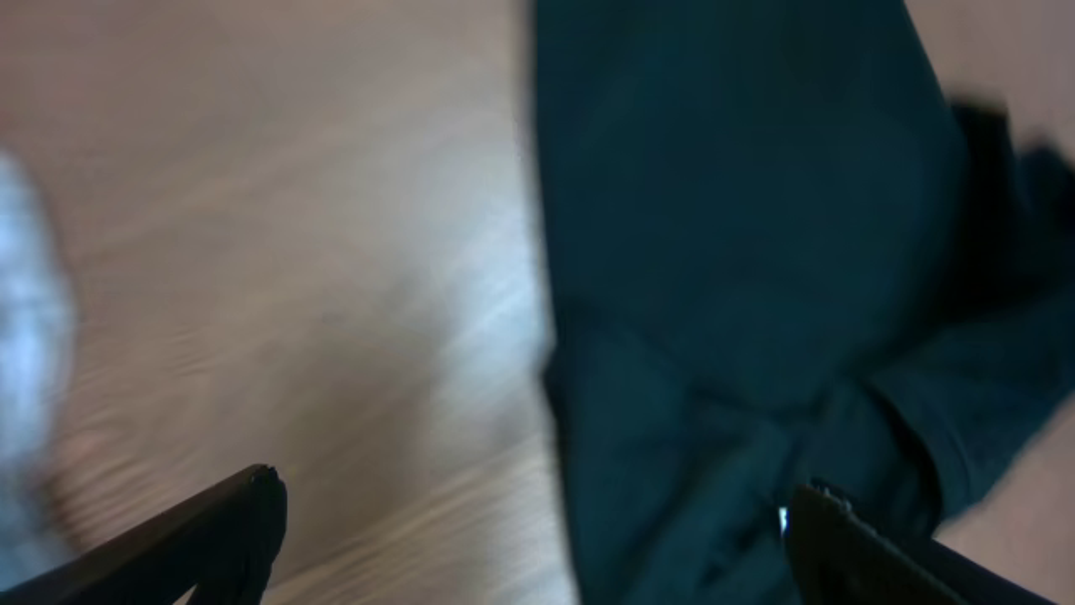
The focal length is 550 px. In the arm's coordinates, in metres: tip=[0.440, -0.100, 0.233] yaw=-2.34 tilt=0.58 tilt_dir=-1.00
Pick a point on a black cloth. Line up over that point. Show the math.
Black cloth: pixel (808, 246)
Spot straight below the gripper: (479, 399)
Gap right in the image: about 0.222 m
Gap up in the image: about 0.103 m
Image right, in the arm's axes = (cos(yaw), sin(yaw)) = (cos(-2.34), sin(-2.34)) = (-0.696, -0.718)
Image up, in the arm's axes = (-sin(yaw), cos(yaw)) = (0.718, -0.696)
Move = gap right * image right + gap up * image up = 0.222 * (-0.696, -0.718) + 0.103 * (0.718, -0.696) = (-0.081, -0.231) m
New position = tip + move = (0.440, -0.100) + (-0.081, -0.231) = (0.359, -0.331) m
Distance to move = sqrt((-0.081)^2 + (-0.231)^2) = 0.245 m
Already lined up (within 0.02 m)? 0.245 >= 0.02, so no
